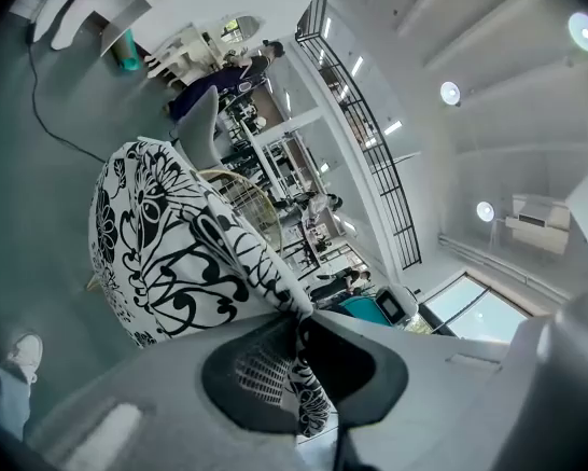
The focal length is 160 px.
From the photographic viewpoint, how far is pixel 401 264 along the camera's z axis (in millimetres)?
4256

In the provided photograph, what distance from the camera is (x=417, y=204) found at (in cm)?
429.2

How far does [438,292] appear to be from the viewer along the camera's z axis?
3.553 metres

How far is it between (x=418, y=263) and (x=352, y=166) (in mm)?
3820

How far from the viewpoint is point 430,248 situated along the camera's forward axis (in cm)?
465.8

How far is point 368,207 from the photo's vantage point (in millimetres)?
3861

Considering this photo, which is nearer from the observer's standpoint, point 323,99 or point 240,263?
point 240,263

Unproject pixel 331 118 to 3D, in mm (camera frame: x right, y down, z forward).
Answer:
(876, -2782, 3300)

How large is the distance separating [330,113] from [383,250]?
3.807 meters

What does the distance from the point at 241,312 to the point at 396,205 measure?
4998mm

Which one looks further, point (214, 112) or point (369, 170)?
point (369, 170)

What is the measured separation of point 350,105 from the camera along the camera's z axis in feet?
11.319

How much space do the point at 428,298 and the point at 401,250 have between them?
158.5 centimetres

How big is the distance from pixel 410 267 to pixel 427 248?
983mm

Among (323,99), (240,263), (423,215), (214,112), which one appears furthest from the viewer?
(423,215)

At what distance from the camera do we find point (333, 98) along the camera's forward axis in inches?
122.57

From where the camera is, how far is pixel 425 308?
11.256ft

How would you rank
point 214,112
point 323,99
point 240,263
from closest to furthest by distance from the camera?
point 240,263
point 214,112
point 323,99

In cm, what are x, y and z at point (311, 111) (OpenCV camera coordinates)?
(41.3, -291.3, 325.8)

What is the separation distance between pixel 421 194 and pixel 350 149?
9.293ft

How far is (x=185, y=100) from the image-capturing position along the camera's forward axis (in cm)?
119.0

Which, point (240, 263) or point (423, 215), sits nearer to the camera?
point (240, 263)

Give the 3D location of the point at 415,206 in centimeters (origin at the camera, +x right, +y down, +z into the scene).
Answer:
(374.7, -89.3, 431.0)
